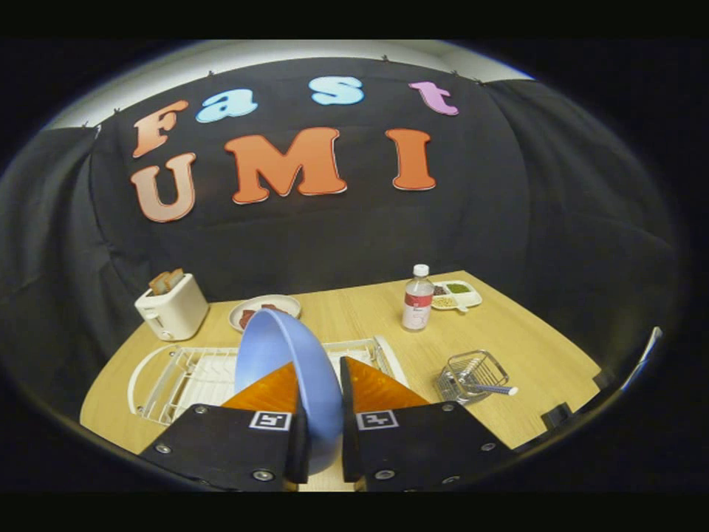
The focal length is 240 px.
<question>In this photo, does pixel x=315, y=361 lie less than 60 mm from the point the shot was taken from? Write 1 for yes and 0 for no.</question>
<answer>0</answer>
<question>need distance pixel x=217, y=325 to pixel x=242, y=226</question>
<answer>348 mm</answer>
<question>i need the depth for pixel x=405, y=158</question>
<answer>668 mm</answer>
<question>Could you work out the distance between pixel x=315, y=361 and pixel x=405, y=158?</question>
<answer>727 mm</answer>
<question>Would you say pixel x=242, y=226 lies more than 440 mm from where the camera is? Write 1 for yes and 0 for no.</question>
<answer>1</answer>
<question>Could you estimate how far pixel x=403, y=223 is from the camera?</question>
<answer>745 mm</answer>
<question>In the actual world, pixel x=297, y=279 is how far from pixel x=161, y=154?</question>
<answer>694 mm</answer>
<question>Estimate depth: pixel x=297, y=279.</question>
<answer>763 mm</answer>
